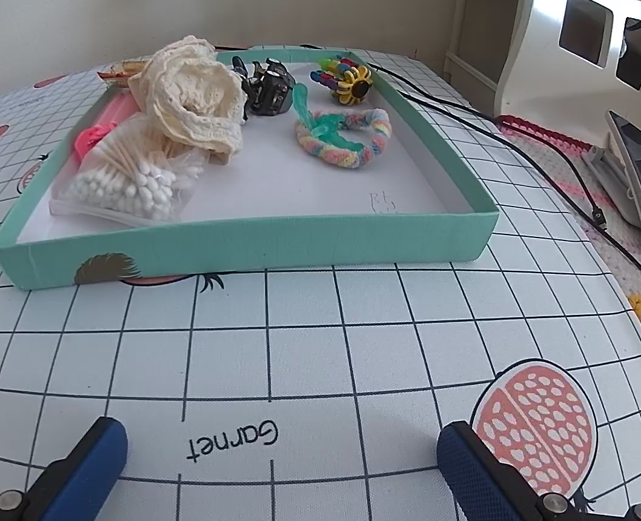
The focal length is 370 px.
distance from camera to the spot at (491,91): 39.0 centimetres.
depth order the spot at (11,298) vs the spot at (526,428) - farther: The spot at (11,298).
more distant of the spot at (289,478) / the spot at (54,100): The spot at (54,100).
